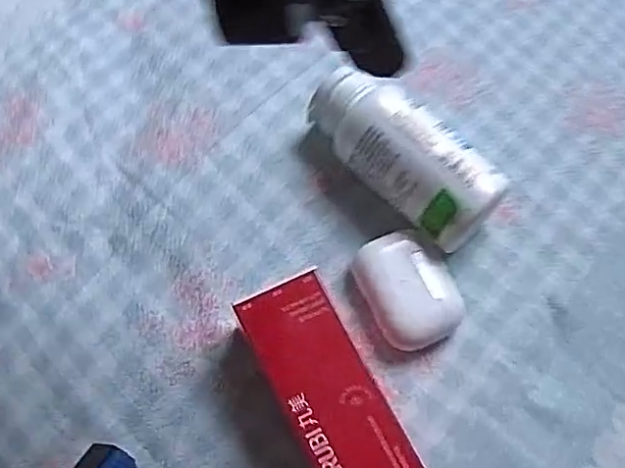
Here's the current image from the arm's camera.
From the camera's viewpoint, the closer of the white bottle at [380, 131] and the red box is the red box.
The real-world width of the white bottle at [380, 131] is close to 4.8 cm.
